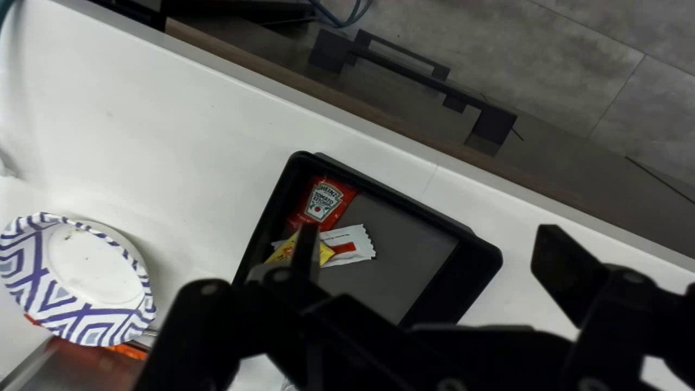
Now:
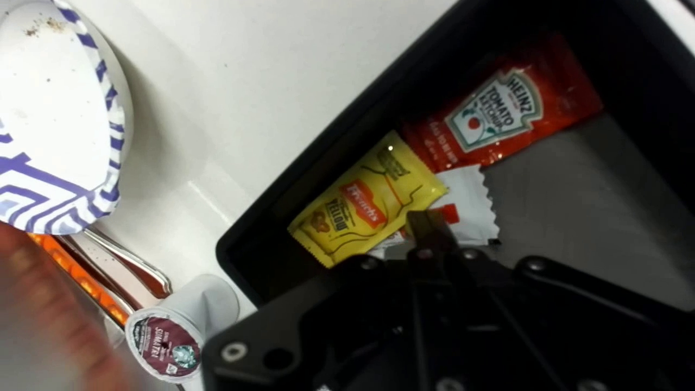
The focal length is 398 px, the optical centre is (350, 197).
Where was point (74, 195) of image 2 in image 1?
[127, 315]
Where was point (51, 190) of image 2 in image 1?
[112, 317]
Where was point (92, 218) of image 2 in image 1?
[146, 325]
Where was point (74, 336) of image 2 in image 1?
out of view
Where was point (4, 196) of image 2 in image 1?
[89, 332]
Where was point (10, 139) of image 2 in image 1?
[75, 298]
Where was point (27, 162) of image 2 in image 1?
[91, 307]
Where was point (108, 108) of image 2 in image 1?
[135, 269]
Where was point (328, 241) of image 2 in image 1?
hidden
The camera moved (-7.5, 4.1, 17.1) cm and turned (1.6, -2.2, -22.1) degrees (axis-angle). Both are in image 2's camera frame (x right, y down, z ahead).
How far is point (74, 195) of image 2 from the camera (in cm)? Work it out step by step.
In image 1: (127, 315)
Lens distortion: small
Without the rotation = (127, 315) rotated by (-1.6, 2.2, 22.1) degrees = (116, 236)
Disparity in x = 116 − 74 = 42 px
Pixels from centre = 116 − 350 = -234 px
Depth = (focal length × move right − pixels from centre × move ahead) ÷ disparity = (398 × (-7.5) − (-234) × 17.1) ÷ 42 = (-2985 − (-4001.4)) ÷ 42 = 1016.4 ÷ 42 = 24.2 cm
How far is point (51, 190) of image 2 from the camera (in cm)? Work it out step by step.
In image 1: (112, 317)
Lens distortion: small
Without the rotation = (112, 317) rotated by (-1.6, 2.2, 22.1) degrees = (102, 232)
Disparity in x = 102 − 51 = 51 px
Pixels from centre = 102 − 350 = -248 px
Depth = (focal length × move right − pixels from centre × move ahead) ÷ disparity = (398 × (-7.5) − (-248) × 17.1) ÷ 51 = (-2985 − (-4240.8)) ÷ 51 = 1255.8 ÷ 51 = 24.6 cm
